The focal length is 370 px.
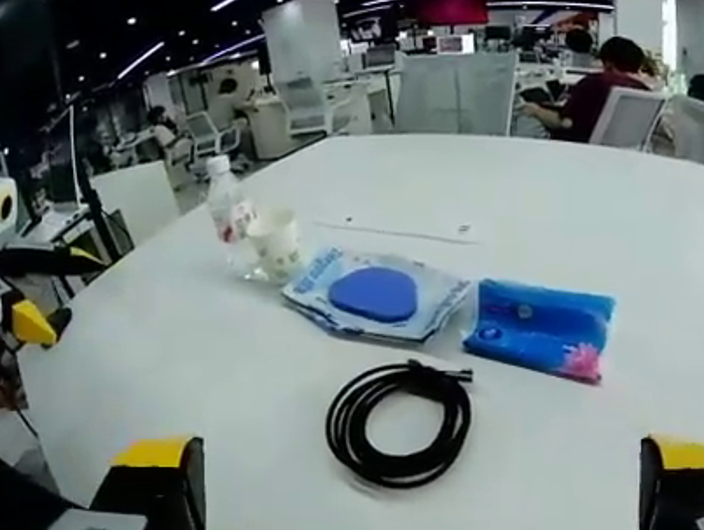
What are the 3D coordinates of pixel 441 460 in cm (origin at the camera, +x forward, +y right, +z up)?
(24.3, 6.3, -14.7)

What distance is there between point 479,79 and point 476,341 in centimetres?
102.2

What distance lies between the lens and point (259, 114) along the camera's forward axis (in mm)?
4072

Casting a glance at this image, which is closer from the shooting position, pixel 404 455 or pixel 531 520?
pixel 531 520

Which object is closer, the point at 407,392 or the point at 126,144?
the point at 407,392

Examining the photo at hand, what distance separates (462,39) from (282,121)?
217.5 centimetres

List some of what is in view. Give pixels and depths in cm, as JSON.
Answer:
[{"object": "blue pouch", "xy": [540, 327], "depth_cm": 31.5}]

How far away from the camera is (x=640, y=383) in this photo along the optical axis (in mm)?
248

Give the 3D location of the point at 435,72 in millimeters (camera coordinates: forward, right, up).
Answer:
(1149, 272, 682)

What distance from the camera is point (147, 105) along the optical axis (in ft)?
17.486

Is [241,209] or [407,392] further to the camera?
[241,209]

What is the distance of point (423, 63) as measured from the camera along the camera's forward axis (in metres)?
1.179

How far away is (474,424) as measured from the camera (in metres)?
0.272

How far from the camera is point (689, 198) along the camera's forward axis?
1.671ft

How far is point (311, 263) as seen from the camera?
19.62 inches

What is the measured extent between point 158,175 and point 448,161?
1.971m

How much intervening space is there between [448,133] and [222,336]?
1.025m

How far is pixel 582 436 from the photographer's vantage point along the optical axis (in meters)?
0.230
